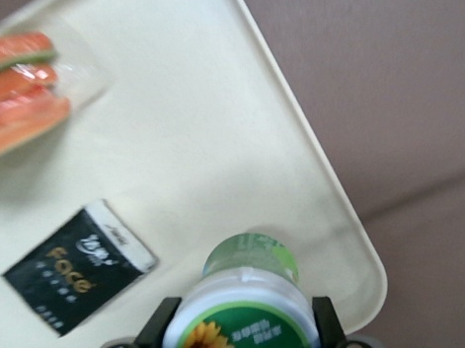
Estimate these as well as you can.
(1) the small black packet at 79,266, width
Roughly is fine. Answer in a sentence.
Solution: It measures about 52 mm.
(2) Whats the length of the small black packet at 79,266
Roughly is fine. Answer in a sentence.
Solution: I'd put the small black packet at 79,266 at 75 mm.
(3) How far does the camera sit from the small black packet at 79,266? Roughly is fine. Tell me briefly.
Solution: Somewhere near 227 mm.
